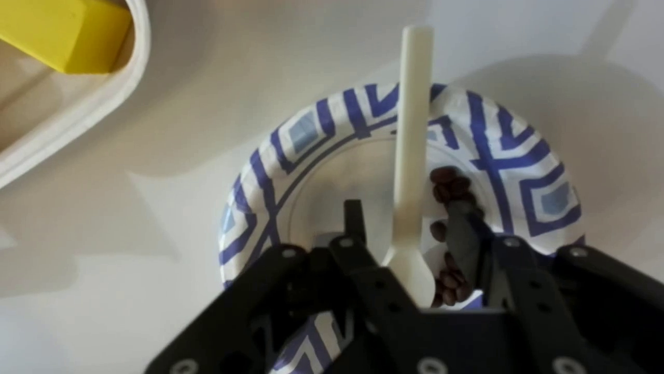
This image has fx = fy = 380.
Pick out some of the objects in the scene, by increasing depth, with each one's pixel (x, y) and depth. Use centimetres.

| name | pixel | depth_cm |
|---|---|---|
| yellow block | [68, 36] | 14.0 |
| white plastic container | [43, 109] | 17.9 |
| blue patterned paper plate | [293, 188] | 17.9 |
| brown coffee bean | [457, 187] | 18.1 |
| brown coffee bean | [445, 174] | 18.2 |
| brown coffee bean | [441, 194] | 18.3 |
| brown coffee bean | [438, 229] | 18.8 |
| brown coffee bean | [449, 281] | 18.8 |
| brown coffee bean | [448, 296] | 18.9 |

